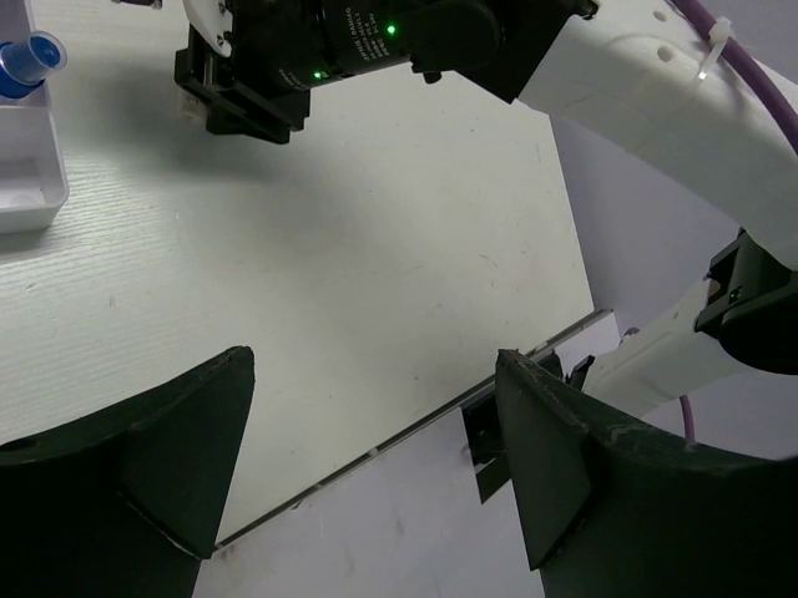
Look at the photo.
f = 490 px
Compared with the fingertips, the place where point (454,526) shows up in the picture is lower.
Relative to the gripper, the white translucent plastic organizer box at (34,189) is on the left.
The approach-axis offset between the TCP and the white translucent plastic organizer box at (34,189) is 18.0 cm.
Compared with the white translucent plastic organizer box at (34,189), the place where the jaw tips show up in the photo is lower.
